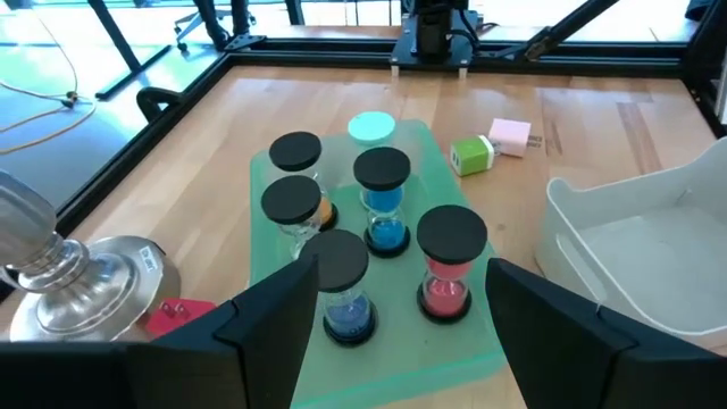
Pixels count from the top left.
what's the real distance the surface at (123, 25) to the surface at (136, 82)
About 115 centimeters.
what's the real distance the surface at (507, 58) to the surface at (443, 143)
About 20 centimeters.
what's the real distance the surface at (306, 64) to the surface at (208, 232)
About 37 centimeters.
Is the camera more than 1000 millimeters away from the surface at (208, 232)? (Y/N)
N
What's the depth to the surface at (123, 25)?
That's 325 centimeters.
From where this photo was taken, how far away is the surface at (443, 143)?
47 centimeters, roughly.
